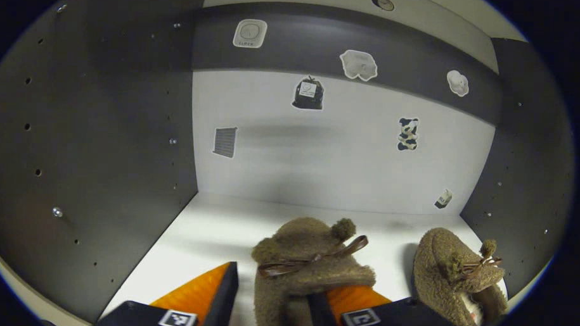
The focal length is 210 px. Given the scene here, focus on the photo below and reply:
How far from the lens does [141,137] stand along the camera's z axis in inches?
5.71

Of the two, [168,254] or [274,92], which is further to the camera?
[274,92]

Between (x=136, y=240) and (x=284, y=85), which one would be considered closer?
(x=136, y=240)

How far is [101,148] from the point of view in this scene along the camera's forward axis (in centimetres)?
9.7

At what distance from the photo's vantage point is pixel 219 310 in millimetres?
67

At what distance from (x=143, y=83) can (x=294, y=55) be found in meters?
0.178

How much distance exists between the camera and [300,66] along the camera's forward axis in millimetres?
231

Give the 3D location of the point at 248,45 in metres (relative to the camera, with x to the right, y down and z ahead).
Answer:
(-0.049, -0.172, 0.217)

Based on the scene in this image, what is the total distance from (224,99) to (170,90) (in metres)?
0.085

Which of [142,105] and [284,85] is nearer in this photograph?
[142,105]

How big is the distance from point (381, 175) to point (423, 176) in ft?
0.288

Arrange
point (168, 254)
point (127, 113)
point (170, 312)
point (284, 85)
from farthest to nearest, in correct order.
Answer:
point (284, 85), point (168, 254), point (127, 113), point (170, 312)

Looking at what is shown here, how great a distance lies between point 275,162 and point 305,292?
0.226 metres

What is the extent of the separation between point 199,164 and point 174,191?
0.087 metres

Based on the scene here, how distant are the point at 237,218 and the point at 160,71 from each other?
0.755ft

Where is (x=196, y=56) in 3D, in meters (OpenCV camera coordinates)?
(-0.120, -0.167, 0.217)

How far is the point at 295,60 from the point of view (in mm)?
227

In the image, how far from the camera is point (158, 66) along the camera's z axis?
0.463 ft

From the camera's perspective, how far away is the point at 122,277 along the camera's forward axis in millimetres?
110

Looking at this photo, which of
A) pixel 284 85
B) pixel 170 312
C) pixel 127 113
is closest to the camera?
pixel 170 312

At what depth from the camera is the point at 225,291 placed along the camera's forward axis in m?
0.088

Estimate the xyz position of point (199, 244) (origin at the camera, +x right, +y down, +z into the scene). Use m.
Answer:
(-0.105, 0.109, 0.203)

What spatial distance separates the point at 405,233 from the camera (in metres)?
0.280
